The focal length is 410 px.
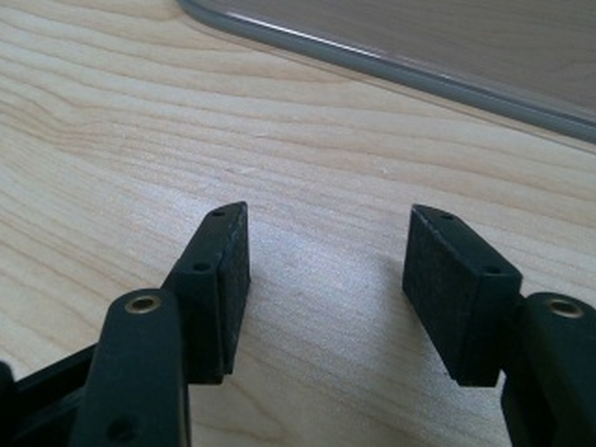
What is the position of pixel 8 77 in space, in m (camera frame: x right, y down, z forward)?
(-0.107, -0.054, 0.147)

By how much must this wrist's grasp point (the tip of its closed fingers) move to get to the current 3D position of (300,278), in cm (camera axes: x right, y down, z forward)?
(-0.7, 0.8, -0.4)

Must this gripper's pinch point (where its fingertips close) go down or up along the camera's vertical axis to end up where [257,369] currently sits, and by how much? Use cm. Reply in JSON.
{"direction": "down", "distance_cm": 2.8}

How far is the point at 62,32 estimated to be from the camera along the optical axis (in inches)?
6.32

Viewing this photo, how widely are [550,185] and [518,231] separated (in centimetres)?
2.2

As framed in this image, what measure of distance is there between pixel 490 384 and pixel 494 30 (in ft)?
0.476

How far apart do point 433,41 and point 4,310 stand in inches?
6.59

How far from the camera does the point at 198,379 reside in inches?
2.86

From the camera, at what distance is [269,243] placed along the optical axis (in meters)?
0.114

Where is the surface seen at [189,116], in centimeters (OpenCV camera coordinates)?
(-3.7, -3.7, 13.8)

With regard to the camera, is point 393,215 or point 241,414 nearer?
point 241,414

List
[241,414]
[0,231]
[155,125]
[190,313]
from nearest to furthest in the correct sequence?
1. [190,313]
2. [241,414]
3. [0,231]
4. [155,125]

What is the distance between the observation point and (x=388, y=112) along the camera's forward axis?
0.140 m

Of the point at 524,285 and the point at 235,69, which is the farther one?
the point at 235,69

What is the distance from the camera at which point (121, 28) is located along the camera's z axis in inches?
6.38

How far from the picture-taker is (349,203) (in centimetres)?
12.1

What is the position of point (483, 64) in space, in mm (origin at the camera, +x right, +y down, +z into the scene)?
(69, -60, 151)

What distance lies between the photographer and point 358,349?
3.91 inches

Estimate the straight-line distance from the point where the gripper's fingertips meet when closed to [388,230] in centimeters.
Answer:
1.9

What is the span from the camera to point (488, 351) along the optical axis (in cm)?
7.1

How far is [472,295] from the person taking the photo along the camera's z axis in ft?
0.220

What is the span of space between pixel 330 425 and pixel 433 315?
35 millimetres

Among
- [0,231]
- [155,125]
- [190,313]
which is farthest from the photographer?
[155,125]

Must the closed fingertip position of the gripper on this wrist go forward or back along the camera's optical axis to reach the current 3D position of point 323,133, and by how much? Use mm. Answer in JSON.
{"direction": "forward", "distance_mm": 22}

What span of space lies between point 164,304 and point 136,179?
0.230 ft

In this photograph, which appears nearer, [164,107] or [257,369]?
[257,369]

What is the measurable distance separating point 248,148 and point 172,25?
0.074m
